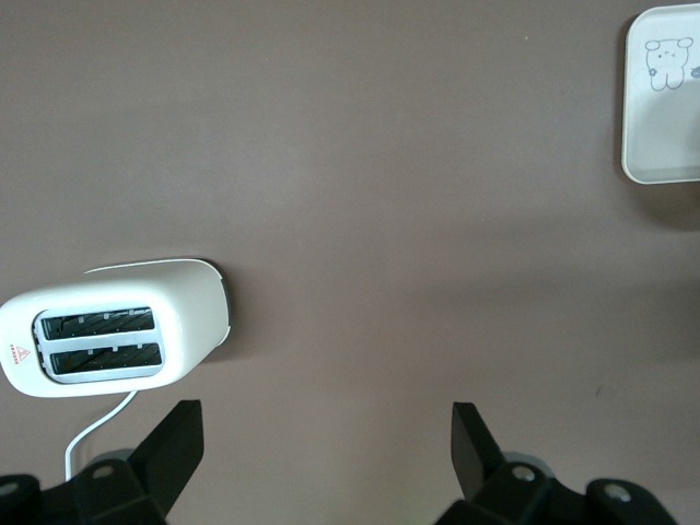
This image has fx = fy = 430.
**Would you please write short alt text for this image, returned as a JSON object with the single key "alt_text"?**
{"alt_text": "A white toaster and part of a white dish with a cartoon animal on a greyish-brown surface, with black gripper fingers at the bottom edge."}

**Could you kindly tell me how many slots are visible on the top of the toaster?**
There are two slots.

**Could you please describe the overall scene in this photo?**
A white two-slot toaster with a white cord sits on a plain greyish-brown surface, towards the left. Part of a white dish with a cartoon animal drawing is visible in the upper right corner. Two black gripper fingers reach in from the bottom edge.

**Compute the depth of the toaster near <111, 327> in camera coordinates.**
Approx. 0.500 meters.

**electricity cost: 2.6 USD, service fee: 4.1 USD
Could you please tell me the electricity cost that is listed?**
2.6 USD

